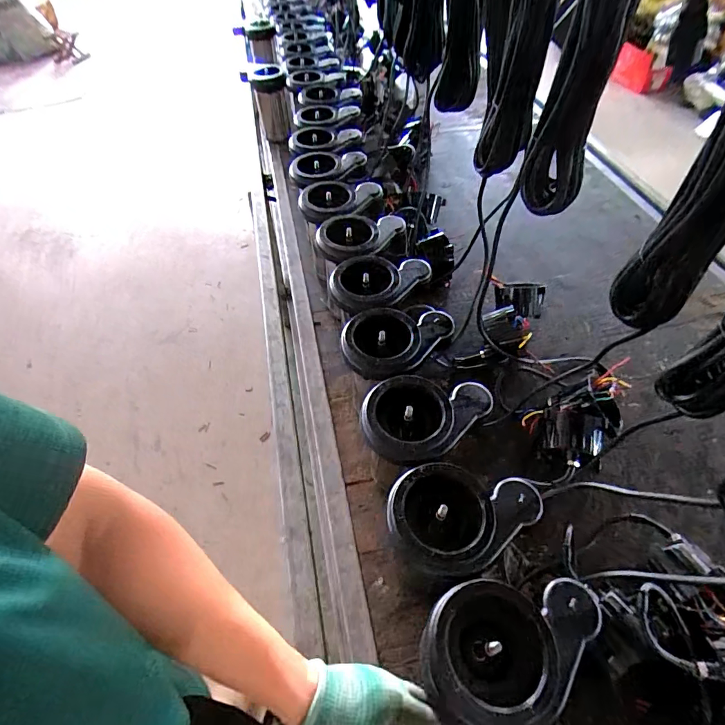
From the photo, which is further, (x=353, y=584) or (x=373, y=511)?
(x=373, y=511)

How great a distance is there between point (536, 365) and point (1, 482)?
2.454 ft

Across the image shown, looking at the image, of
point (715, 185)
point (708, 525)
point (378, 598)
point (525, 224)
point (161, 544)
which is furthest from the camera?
point (525, 224)

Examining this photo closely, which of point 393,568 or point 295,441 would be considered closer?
point 393,568

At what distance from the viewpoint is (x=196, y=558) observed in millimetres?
382

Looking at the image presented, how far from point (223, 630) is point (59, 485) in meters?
0.185

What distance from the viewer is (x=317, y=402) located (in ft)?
2.465

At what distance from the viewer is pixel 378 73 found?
1.523 meters

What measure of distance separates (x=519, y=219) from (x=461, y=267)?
0.398m

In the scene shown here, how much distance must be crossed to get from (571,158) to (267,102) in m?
0.995

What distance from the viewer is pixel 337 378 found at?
77.7 centimetres

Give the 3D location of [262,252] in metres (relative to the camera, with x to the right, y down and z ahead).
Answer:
(-0.241, -0.266, 1.024)

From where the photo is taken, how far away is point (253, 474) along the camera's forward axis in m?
1.528

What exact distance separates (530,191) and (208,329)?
1614 millimetres

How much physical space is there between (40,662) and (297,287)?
810 millimetres

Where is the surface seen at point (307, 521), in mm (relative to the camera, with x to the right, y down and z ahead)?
(-83, 239, 637)

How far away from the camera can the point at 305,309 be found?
901 mm

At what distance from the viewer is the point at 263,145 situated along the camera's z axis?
4.479ft

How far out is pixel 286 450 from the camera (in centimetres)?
68.8

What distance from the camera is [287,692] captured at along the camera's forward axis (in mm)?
365

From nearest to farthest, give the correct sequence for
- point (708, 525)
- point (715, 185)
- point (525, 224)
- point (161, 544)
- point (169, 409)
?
point (715, 185), point (161, 544), point (708, 525), point (525, 224), point (169, 409)

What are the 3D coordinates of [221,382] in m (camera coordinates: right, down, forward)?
(-0.581, 0.084, 1.742)

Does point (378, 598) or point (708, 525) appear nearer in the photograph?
point (378, 598)
